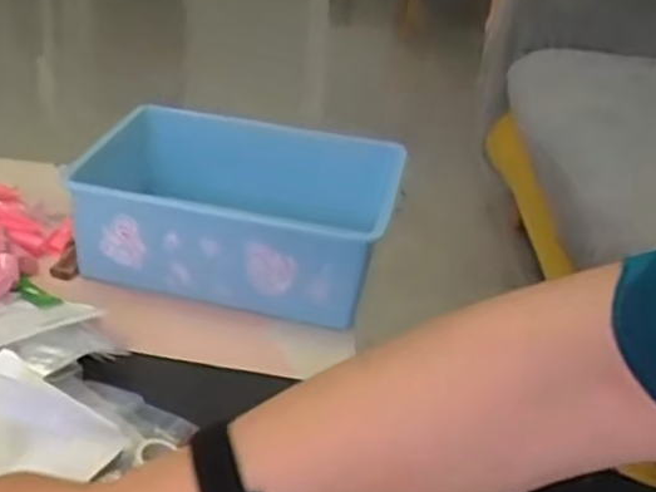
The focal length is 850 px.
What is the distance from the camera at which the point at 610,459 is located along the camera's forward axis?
0.381 m

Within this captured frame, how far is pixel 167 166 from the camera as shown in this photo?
0.954 meters

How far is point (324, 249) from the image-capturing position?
788 mm

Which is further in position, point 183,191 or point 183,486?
point 183,191

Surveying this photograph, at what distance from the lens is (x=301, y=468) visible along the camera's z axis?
1.220 ft

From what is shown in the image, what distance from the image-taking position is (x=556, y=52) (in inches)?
63.55

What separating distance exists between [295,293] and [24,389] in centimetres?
30.3

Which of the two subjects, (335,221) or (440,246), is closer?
(335,221)

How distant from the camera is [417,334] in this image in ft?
1.258

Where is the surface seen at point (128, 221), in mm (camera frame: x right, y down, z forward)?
(-190, -23, 789)

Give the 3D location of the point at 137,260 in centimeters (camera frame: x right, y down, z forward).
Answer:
(-18.7, 1.4, 81.3)

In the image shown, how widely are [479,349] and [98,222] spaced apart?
0.522 m

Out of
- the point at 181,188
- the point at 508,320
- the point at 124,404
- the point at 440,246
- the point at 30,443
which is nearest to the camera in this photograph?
the point at 508,320

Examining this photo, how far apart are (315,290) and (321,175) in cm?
19.5

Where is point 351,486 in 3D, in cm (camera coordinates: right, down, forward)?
(0.9, 10.7, 37.9)

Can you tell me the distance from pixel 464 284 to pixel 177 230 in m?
1.103

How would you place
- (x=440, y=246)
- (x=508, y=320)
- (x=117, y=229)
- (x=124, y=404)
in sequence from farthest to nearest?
(x=440, y=246), (x=117, y=229), (x=124, y=404), (x=508, y=320)

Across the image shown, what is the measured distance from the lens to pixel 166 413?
65.1 cm

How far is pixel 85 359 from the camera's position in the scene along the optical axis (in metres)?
0.665

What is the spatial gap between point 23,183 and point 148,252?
33.7 centimetres

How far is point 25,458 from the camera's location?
55.9cm

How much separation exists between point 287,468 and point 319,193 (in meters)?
0.620
